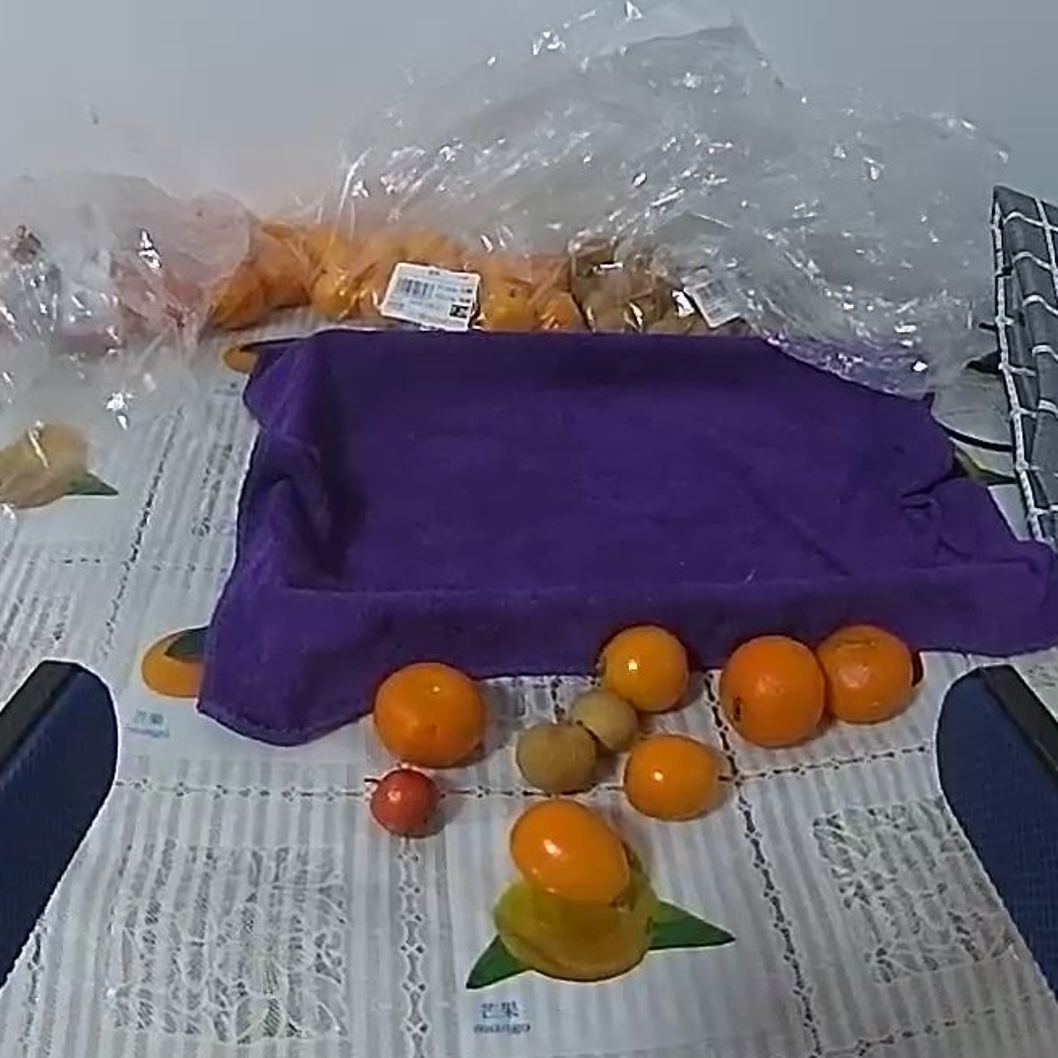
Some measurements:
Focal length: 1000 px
1. The purple towel near <484, 504> or the small red fruit near <404, 802>: which one is nearer the camera?
the small red fruit
2. Where along the depth axis is the large orange near <423, 707>, counting from the camera, in centimetres?
33.8cm
3. Is the large orange near <423, 707>'s width under 9cm? Return a boolean.
true
